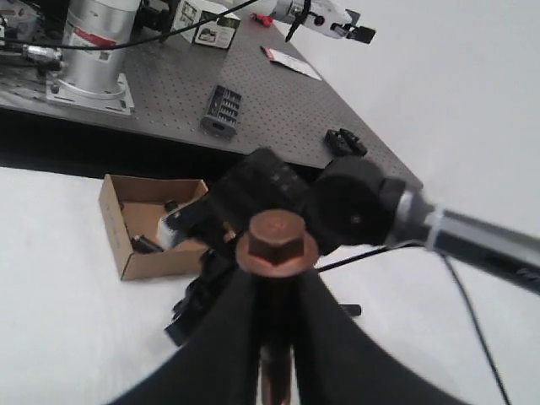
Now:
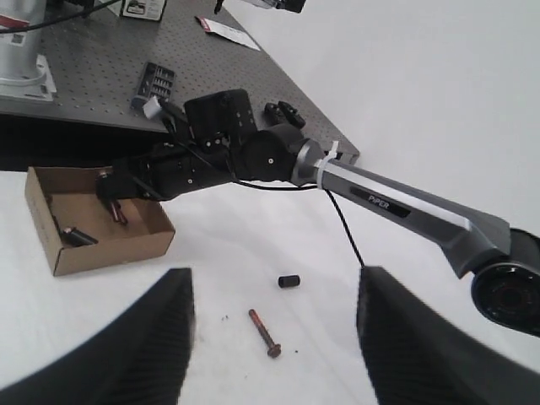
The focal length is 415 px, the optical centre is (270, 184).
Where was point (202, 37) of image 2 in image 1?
[267, 65]
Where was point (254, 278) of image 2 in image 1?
hidden
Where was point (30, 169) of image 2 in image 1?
[107, 176]
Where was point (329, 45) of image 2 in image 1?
[393, 75]
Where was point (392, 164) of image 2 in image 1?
[459, 198]
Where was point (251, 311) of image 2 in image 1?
hidden
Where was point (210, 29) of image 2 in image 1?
[274, 59]
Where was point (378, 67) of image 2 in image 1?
[446, 98]
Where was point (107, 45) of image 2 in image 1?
[180, 69]
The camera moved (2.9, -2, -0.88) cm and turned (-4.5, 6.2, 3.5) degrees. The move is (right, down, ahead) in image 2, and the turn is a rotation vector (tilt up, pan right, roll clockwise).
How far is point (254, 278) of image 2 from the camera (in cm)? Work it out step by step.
Match in image 1: hidden, so can't triangulate
Depth by eye ~ 64.3 cm
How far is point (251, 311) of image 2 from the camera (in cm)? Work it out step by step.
Match in image 1: hidden, so can't triangulate
Depth by eye ~ 58.1 cm
